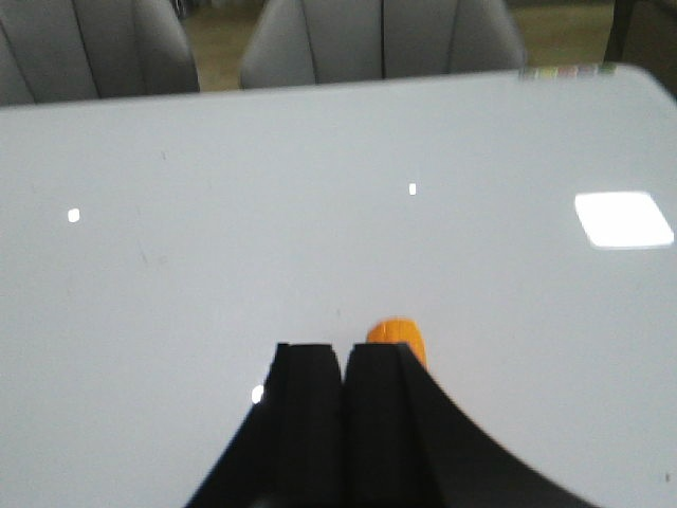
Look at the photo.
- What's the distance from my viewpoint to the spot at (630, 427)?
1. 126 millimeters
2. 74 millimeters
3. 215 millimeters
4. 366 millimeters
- 4.
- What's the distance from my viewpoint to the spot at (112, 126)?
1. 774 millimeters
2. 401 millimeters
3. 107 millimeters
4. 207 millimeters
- 1.
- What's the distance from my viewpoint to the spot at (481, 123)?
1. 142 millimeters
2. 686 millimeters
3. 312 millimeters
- 2.
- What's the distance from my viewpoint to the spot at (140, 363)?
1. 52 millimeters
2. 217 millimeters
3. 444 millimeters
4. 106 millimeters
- 3.
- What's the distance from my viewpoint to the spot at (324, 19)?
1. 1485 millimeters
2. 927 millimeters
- 2.
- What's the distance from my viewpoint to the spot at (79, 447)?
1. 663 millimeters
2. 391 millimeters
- 2.
